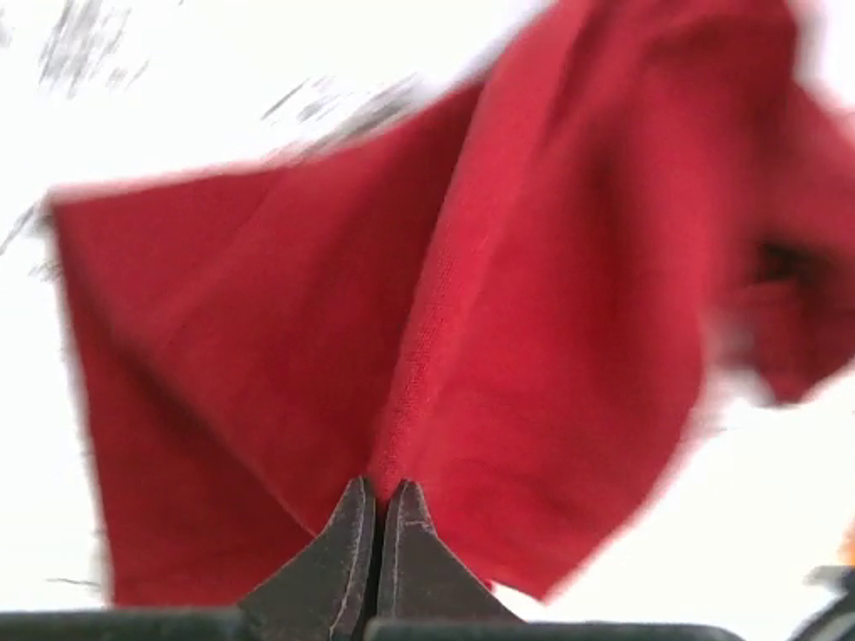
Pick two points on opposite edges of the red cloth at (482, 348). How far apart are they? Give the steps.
Physical span ≈ 19.6 cm
Edge pixels: (395, 127), (570, 568)
Apparent span = √((570 − 395)² + (568 − 127)²) = 474 px
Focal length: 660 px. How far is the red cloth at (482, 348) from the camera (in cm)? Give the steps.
Distance from the camera = focal length × physical span / apparent span = 660 × 19.6 / 474 = 27.3 cm
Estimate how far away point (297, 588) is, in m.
0.085
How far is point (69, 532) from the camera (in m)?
0.196
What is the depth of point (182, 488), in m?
0.207
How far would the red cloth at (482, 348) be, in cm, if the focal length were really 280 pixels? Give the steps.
Distance from the camera = focal length × physical span / apparent span = 280 × 19.6 / 474 = 11.6 cm
